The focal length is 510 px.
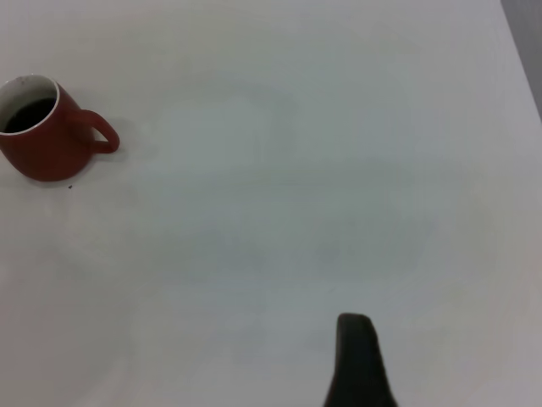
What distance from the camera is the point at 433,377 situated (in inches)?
18.08

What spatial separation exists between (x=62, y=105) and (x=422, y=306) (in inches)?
16.08

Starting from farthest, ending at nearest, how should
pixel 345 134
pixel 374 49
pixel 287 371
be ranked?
pixel 374 49, pixel 345 134, pixel 287 371

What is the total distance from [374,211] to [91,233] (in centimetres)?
30.1

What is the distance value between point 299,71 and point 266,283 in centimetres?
28.8

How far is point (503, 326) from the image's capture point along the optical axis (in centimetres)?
48.0

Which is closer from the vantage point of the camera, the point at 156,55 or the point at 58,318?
the point at 58,318

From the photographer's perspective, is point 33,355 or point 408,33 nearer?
point 33,355

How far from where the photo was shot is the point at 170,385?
0.467m

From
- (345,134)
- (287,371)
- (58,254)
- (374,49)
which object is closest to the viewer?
(287,371)

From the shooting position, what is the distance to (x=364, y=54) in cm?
66.2

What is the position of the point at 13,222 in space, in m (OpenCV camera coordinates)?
(-0.273, 0.016, 0.563)

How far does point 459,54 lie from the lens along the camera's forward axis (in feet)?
2.144

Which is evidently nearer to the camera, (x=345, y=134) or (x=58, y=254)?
(x=58, y=254)

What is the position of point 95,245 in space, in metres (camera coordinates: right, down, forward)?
(-0.180, 0.039, 0.543)

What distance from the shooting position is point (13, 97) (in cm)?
56.2

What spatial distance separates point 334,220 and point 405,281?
9.5 cm

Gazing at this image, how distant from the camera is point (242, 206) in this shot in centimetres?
55.9

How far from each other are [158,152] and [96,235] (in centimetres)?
12.0

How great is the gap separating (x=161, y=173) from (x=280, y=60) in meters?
0.219

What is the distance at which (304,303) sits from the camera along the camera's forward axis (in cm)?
50.0

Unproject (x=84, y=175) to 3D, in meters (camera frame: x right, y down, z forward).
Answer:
(-0.207, -0.036, 0.589)

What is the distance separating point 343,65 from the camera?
0.654 m
